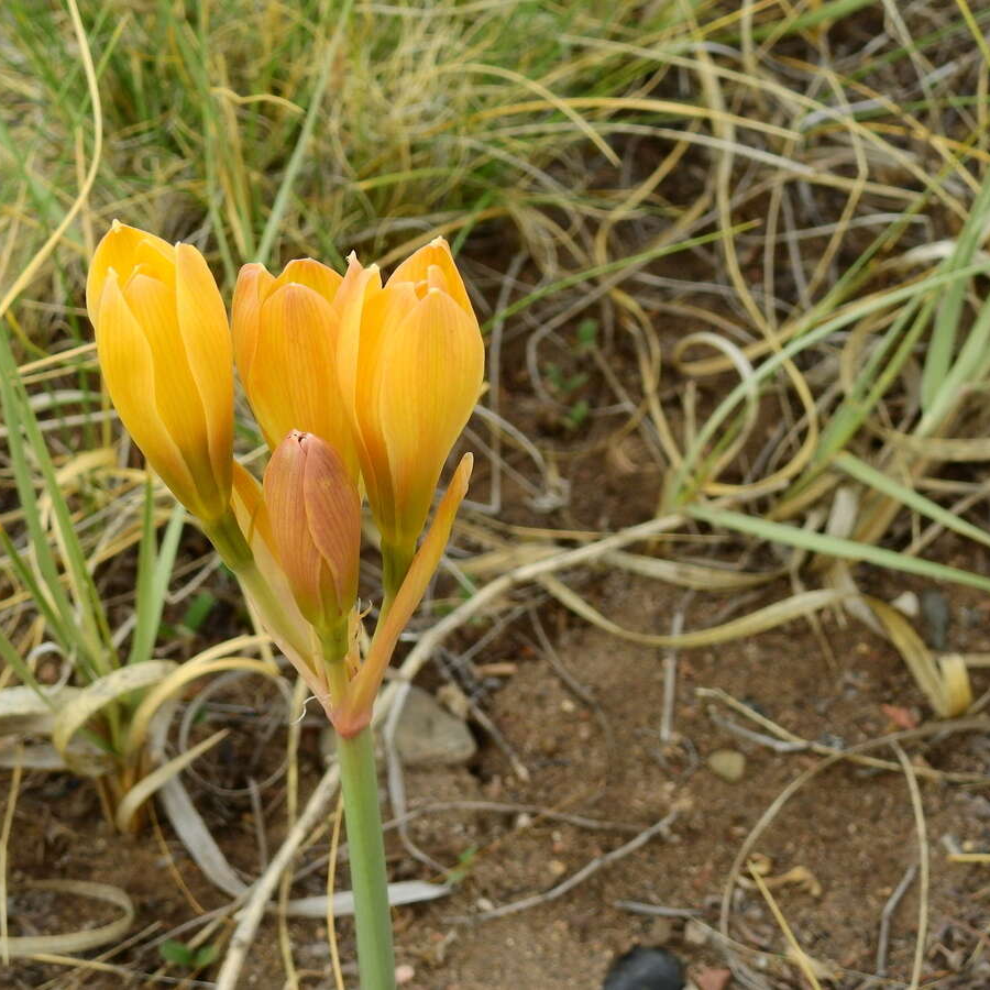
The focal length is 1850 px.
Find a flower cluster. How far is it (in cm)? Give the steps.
Position in the image: (316, 425)
Opposite edges: (118, 223), (399, 631)
Span in the image = sqrt((399 - 118)**2 + (631 - 223)**2) = 495 px
Real span ~ 6.9 cm
Distance = focal length * real span / span in the image = 1850 * 6.9 / 495 = 25.8 cm
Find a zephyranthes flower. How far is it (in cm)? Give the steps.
Position in the image: (406, 384)
Opposite edges: (391, 590), (419, 250)
Span in the image = sqrt((419 - 391)**2 + (590 - 250)**2) = 341 px
Real span ~ 4.7 cm
Distance = focal length * real span / span in the image = 1850 * 4.7 / 341 = 25.5 cm
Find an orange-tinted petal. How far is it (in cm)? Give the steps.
Position in the image: (207, 355)
Opposite edges: (188, 244), (226, 506)
Span in the image = sqrt((226 - 188)**2 + (506 - 244)**2) = 265 px
Real span ~ 3.7 cm
Distance = focal length * real span / span in the image = 1850 * 3.7 / 265 = 25.8 cm
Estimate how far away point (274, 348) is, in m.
0.26
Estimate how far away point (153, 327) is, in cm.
25.2
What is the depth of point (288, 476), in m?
0.25
